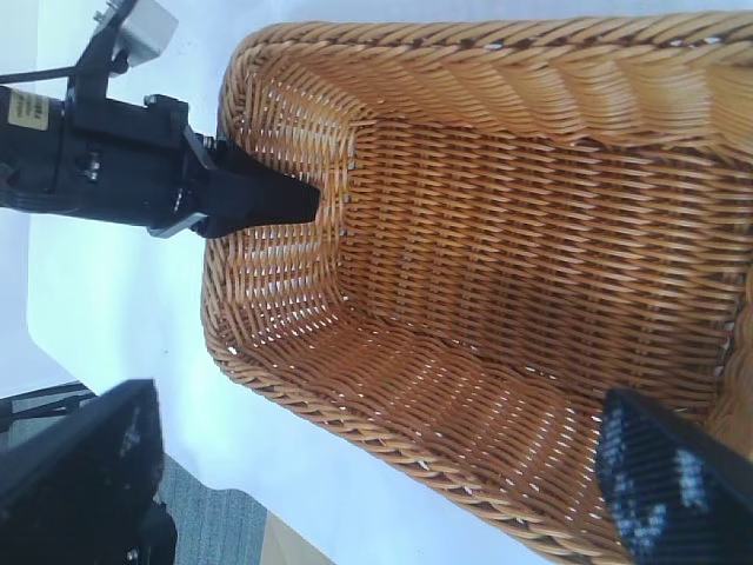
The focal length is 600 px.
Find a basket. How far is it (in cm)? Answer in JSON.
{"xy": [494, 236], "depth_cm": 31.4}
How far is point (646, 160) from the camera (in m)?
0.27
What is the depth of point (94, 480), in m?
0.10
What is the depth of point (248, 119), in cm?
32.5
